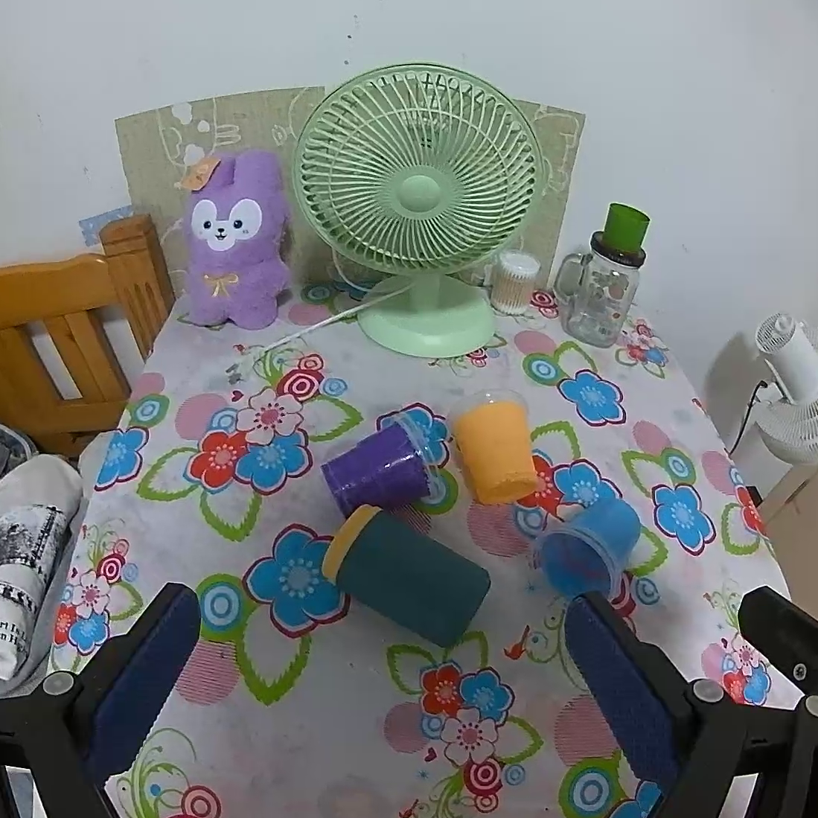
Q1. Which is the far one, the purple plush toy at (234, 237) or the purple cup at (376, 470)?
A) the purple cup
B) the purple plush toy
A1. B

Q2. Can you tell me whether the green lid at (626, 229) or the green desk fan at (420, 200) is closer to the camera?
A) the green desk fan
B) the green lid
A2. A

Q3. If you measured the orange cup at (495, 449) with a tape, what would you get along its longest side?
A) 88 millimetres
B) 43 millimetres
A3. A

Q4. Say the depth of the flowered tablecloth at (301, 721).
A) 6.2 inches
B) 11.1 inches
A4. B

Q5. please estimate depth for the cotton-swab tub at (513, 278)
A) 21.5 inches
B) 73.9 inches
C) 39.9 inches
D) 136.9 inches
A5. A

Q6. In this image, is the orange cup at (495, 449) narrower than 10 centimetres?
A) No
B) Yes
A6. B

